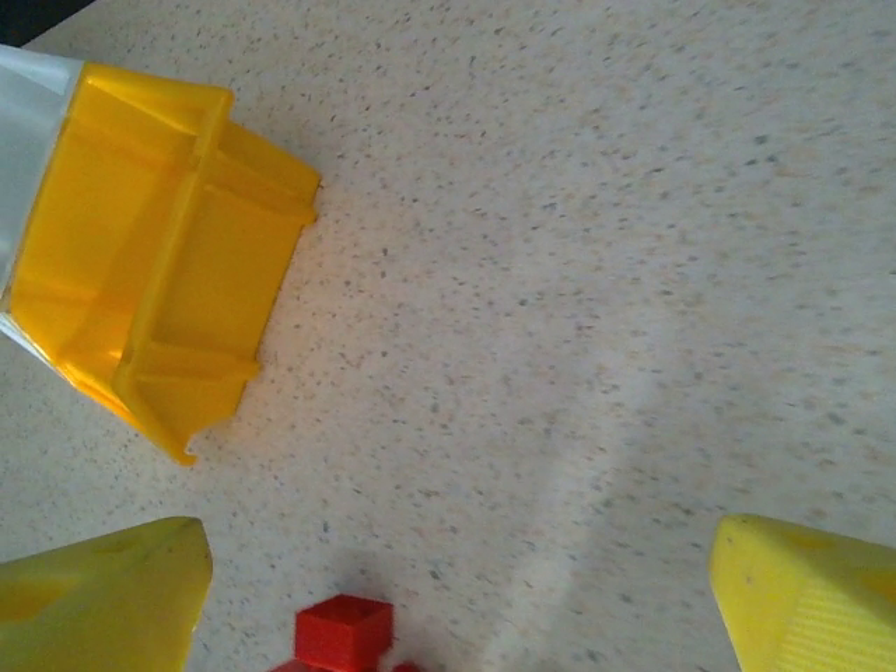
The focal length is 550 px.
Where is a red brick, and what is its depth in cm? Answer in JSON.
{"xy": [342, 630], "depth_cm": 22.5}
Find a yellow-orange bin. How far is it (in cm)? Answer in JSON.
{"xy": [156, 307], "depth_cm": 23.8}
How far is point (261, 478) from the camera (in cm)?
29.7
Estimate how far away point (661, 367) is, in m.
0.21
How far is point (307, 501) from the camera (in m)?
0.28
